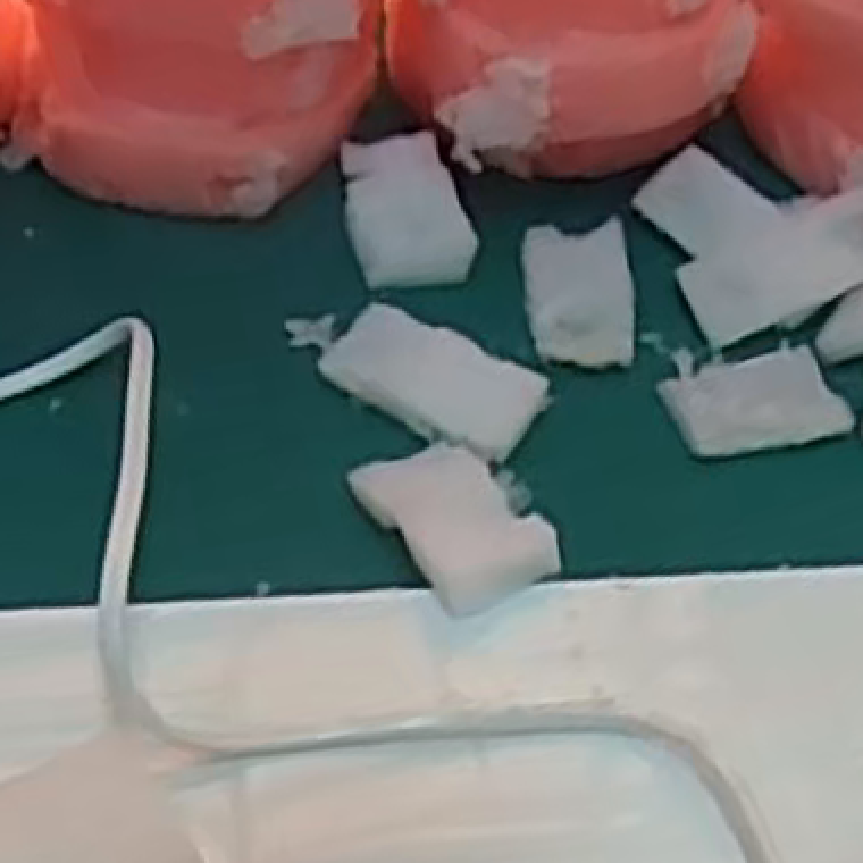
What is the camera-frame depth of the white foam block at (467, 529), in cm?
38.8
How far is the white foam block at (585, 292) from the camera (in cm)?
45.7
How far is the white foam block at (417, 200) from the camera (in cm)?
47.3
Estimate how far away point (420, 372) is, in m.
0.422
